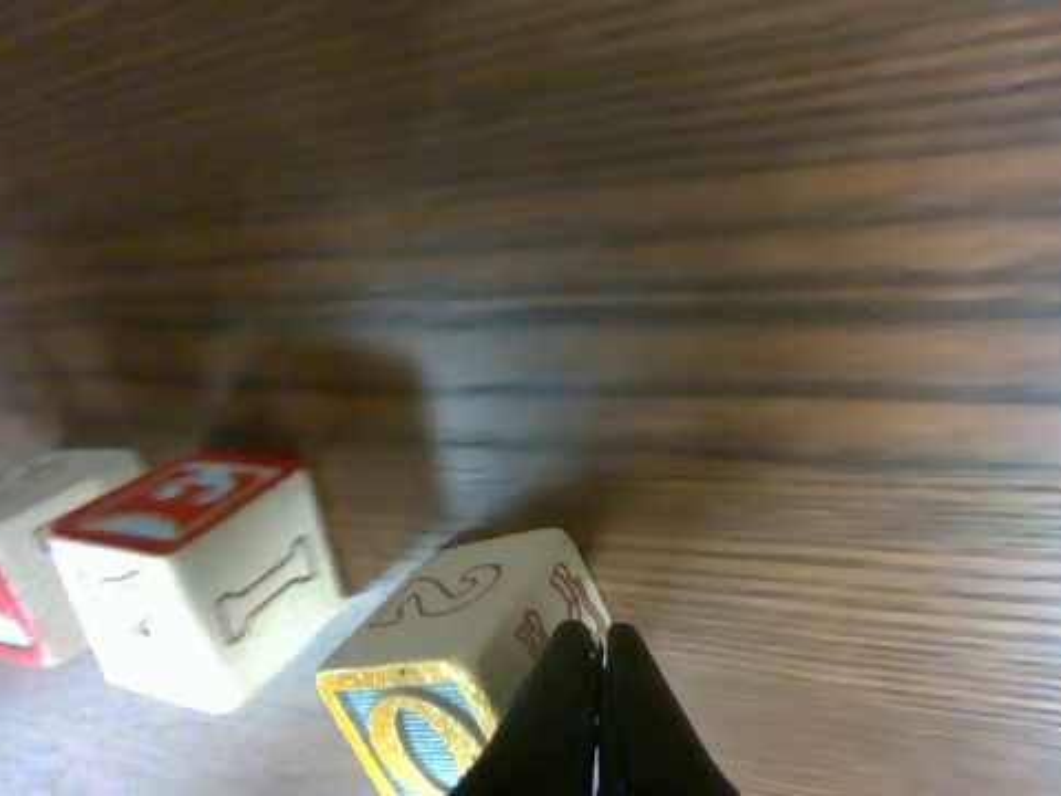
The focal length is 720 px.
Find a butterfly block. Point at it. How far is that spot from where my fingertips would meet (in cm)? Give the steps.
Where the fingertips would meet: pixel (591, 659), depth ≈ 9.5 cm
Butterfly block: pixel (193, 562), depth ≈ 10.7 cm
Forward = object depth - fingertip depth = 10.7 - 9.5 = 1.2 cm
Right of the fingertips ≈ -6.0 cm
Down from the fingertips ≈ -1.0 cm
Total distance = √(forward² + right² + down²) = √(1.2² + (-6.0)² + (-1.0)²) = 6.2 cm
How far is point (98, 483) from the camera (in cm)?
13.6
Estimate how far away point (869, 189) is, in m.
0.078
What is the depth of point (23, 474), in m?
0.142
